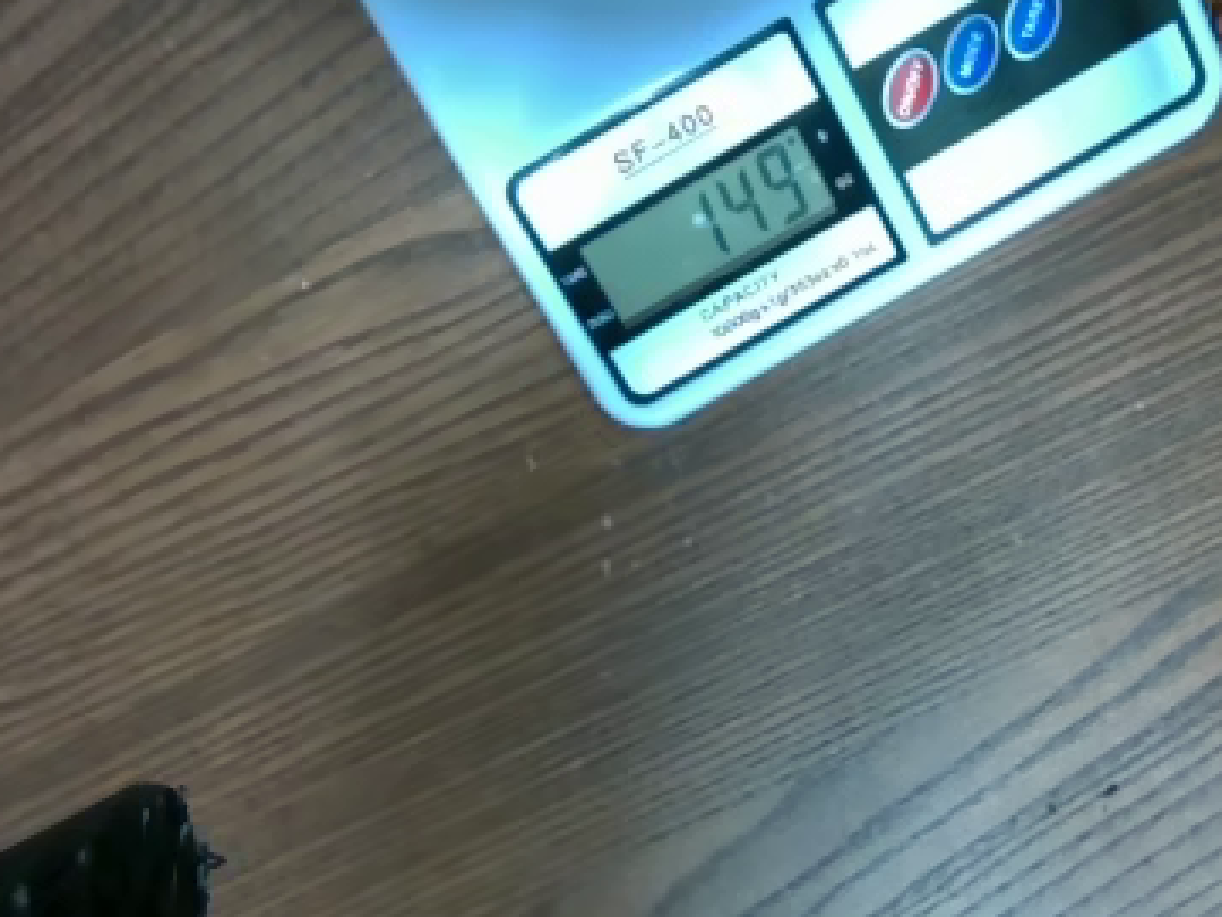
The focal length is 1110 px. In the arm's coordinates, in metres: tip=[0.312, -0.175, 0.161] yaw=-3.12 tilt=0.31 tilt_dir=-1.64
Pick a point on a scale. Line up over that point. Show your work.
Scale: at (762, 117)
Going straight down, the gripper lands at: (718, 500)
Gap right in the image ≈ 0.008 m
Gap up in the image ≈ 0.085 m
Image right, in the arm's axes = (cos(yaw), sin(yaw)) = (cos(-3.12), sin(-3.12)) = (-1.000, -0.022)
Image up, in the arm's axes = (-sin(yaw), cos(yaw)) = (0.022, -1.000)
Move = gap right · image right + gap up · image up = 0.008 · (-1.000, -0.022) + 0.085 · (0.022, -1.000) = (-0.006, -0.085) m
Target = tip + move = (0.312, -0.175) + (-0.006, -0.085) = (0.306, -0.260) m
Distance to move = √((-0.006)² + (-0.085)²) = 0.085 m
Lined up already (within 0.02 m)? 0.085 ≥ 0.02, so no
